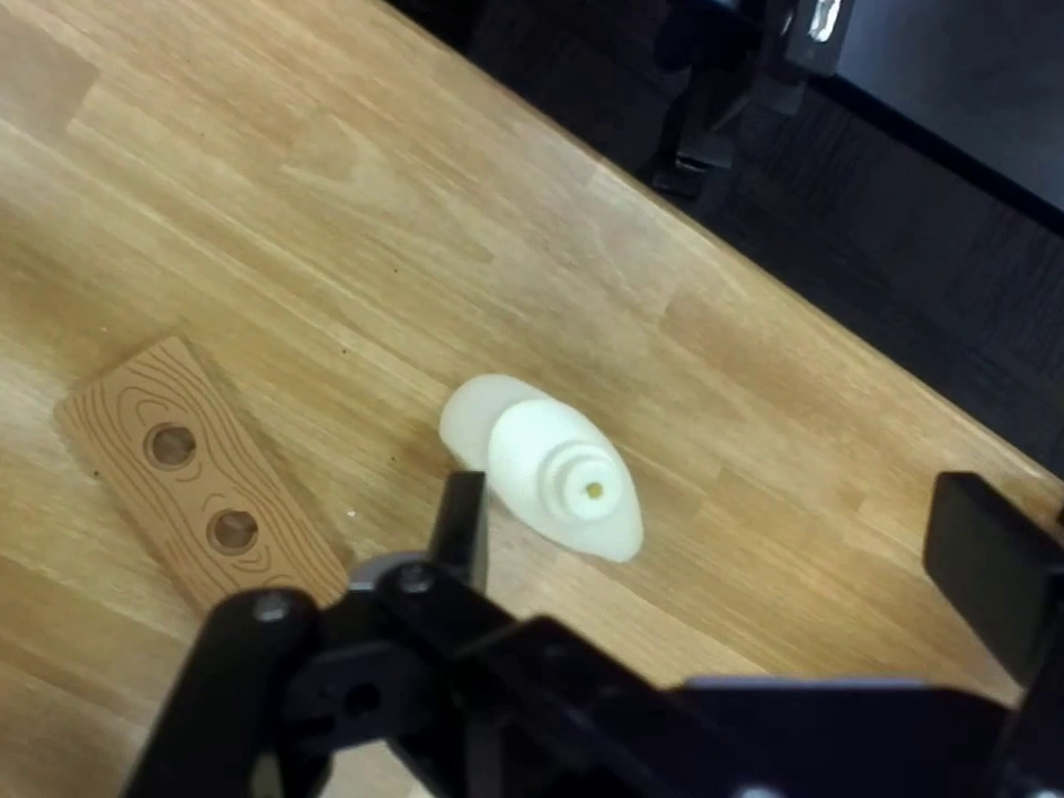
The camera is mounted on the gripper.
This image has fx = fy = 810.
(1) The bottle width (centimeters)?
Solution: 2.9
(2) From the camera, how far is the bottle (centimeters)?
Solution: 18.6
